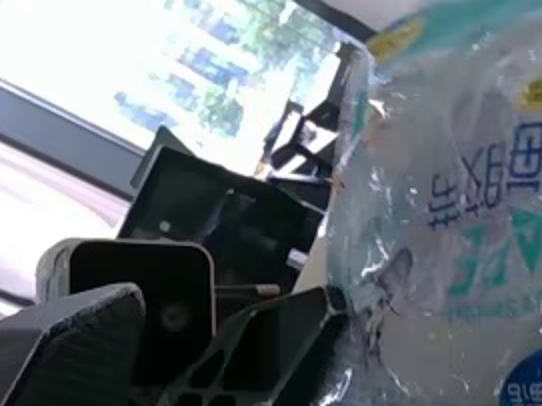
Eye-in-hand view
The surface at (x=439, y=121) lies at a distance from the packet located at (x=539, y=289) of about 4.0 cm.
The surface at (x=443, y=391) lies at a distance from the surface at (x=383, y=395) of about 1.3 cm.
The surface at (x=517, y=119) lies at a distance from the surface at (x=437, y=397) of about 4.3 cm.
The surface at (x=501, y=29) lies at a distance from the surface at (x=385, y=135) of about 2.8 cm.
From where the picture was taken, the surface at (x=439, y=121) is about 13.2 cm away.
In camera coordinates, the surface at (x=437, y=397) has a depth of 11.2 cm.
